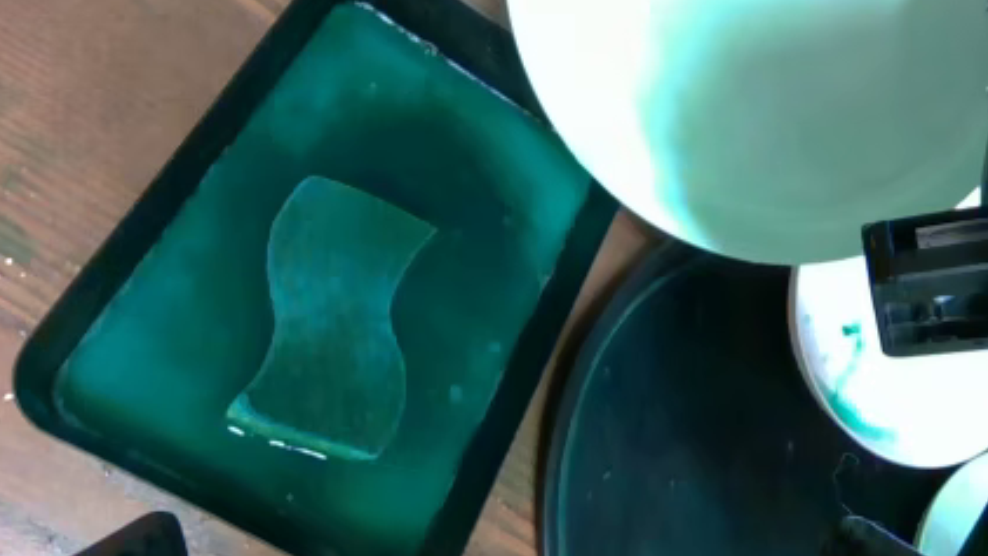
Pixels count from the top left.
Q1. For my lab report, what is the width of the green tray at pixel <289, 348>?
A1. about 20.0 centimeters

